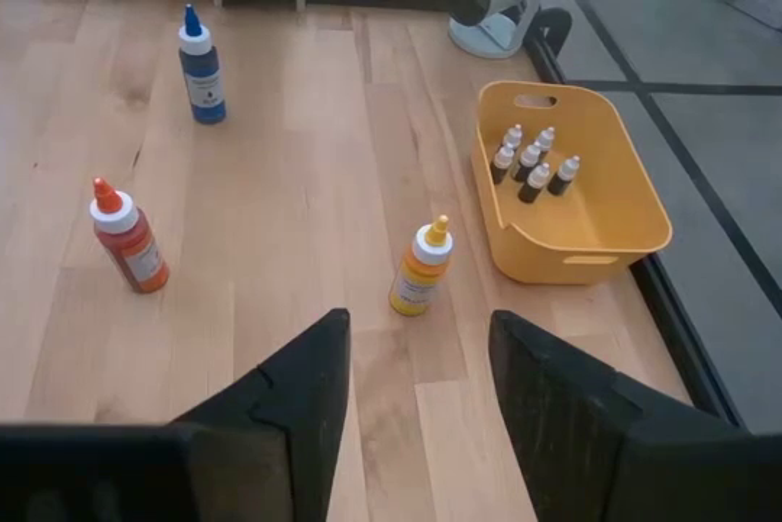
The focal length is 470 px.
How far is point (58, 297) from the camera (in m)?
0.37
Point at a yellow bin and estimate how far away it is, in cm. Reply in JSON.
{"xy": [600, 234], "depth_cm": 47.5}
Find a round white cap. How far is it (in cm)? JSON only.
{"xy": [118, 222], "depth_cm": 31.4}
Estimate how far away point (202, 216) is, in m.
0.43
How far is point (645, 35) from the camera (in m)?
2.40
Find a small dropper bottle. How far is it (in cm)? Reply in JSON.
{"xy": [568, 171], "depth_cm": 48.1}
